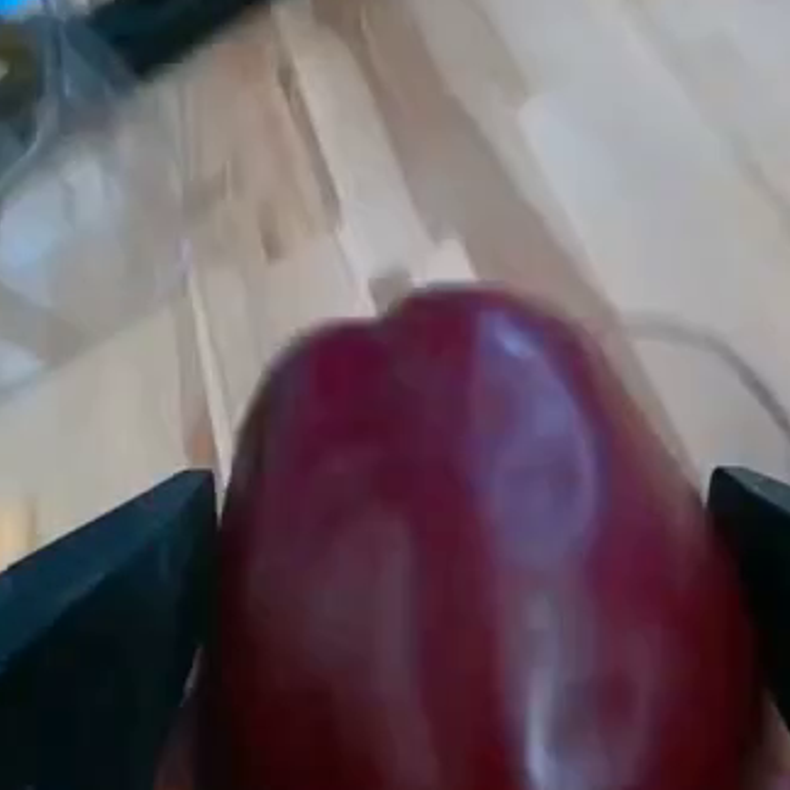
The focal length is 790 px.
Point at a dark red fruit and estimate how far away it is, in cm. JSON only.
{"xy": [474, 562], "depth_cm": 7.9}
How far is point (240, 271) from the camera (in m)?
0.384
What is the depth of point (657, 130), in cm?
31.5
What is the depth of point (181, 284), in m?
0.398
